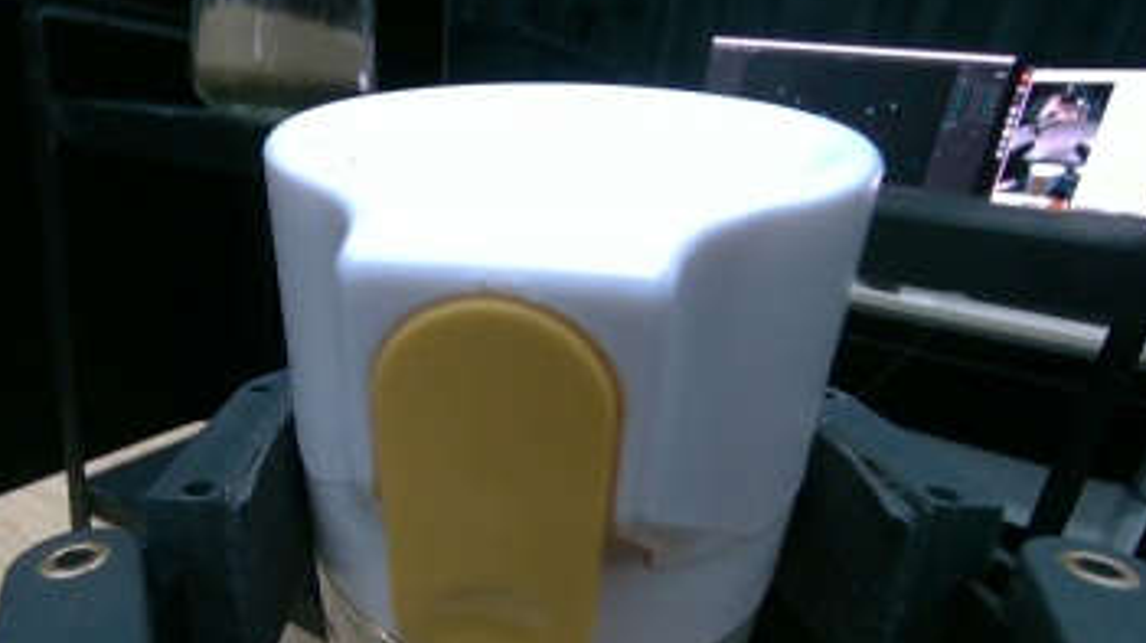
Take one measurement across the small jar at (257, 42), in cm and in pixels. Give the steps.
Physical span ≈ 5.6 cm
Endpoints: (194, 42), (370, 42)
Span in the image = 370 - 194 = 176 px
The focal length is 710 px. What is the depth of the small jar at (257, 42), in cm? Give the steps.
Distance = focal length * physical span / span in the image = 710 * 5.6 / 176 = 22.6 cm
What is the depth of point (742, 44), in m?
1.613
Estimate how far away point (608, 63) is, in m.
1.946
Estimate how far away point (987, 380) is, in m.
1.317
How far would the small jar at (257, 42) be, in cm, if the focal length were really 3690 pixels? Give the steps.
Distance = focal length * physical span / span in the image = 3690 * 5.6 / 176 = 117.4 cm
